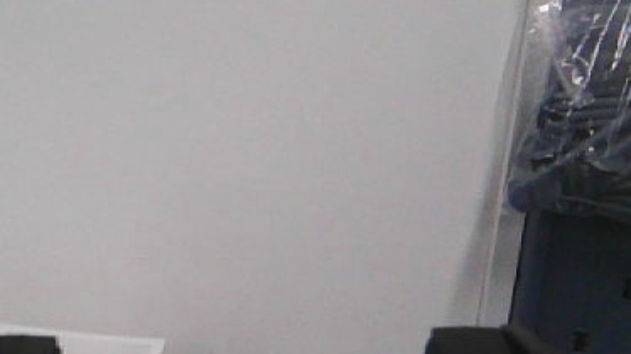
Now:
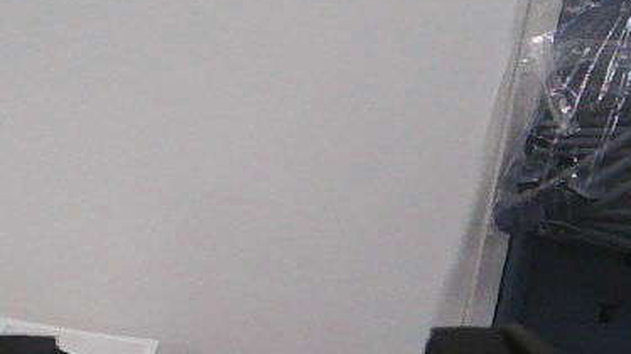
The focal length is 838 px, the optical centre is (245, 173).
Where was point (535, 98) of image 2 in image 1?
[545, 70]
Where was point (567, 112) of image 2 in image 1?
[580, 82]
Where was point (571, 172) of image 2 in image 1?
[587, 146]
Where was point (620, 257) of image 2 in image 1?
out of view
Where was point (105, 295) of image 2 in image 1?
[109, 296]
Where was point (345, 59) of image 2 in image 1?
[344, 39]
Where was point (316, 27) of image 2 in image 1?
[312, 7]
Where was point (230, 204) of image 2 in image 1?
[232, 195]
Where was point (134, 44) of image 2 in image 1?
[124, 34]
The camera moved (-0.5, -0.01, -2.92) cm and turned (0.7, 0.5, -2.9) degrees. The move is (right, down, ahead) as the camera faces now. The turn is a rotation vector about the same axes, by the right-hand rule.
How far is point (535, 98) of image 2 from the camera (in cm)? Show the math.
Match in image 1: (545, 70)
Lens distortion: small
With the camera's turn undone = (545, 70) rotated by (-0.7, -0.5, 2.9) degrees = (541, 96)
Shift in x = 541 - 535 = 6 px, too small to triangulate
Depth by eye: about 70.9 cm
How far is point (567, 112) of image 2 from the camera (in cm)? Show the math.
Match in image 1: (580, 82)
Lens distortion: small
With the camera's turn undone = (580, 82) rotated by (-0.7, -0.5, 2.9) degrees = (575, 109)
Shift in x = 575 - 567 = 8 px, too small to triangulate
Depth by eye: about 69.3 cm
